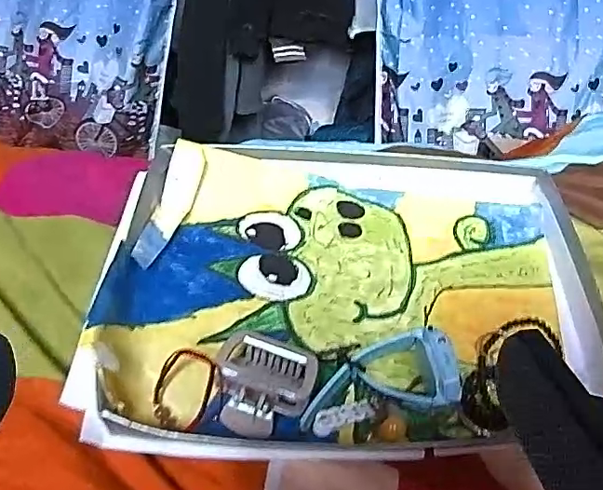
With the spot at pixel (85, 214) set to zero depth, the spot at pixel (14, 148) sits at 0.152 m.
The spot at pixel (276, 216) is at a depth of 0.475 m.
The estimated depth of the spot at pixel (423, 51) from the camera is 1.072 m.
The depth of the spot at pixel (421, 37) is 1.057 m.
The distance between the lens and the spot at pixel (191, 110) is 1.175 m.
From where the picture was taken, the spot at pixel (497, 67) is about 1.102 m away.
